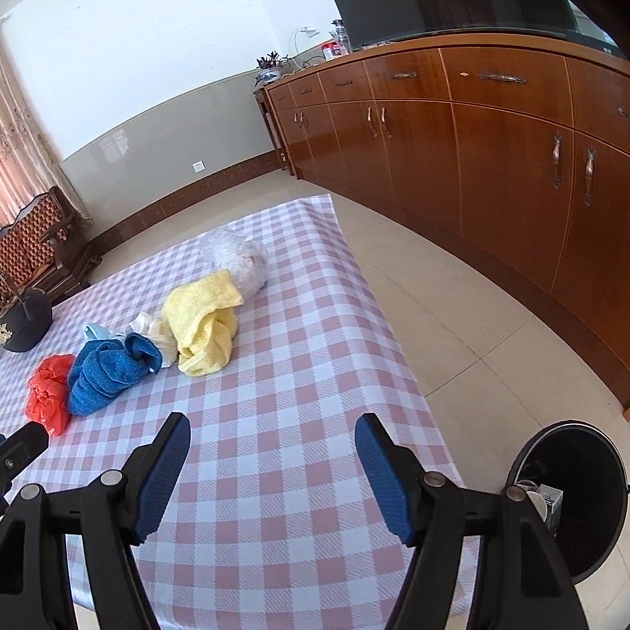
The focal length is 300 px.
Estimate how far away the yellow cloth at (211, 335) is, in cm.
24.0
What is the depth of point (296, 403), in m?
0.199
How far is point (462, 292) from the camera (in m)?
0.796
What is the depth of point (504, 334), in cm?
64.6
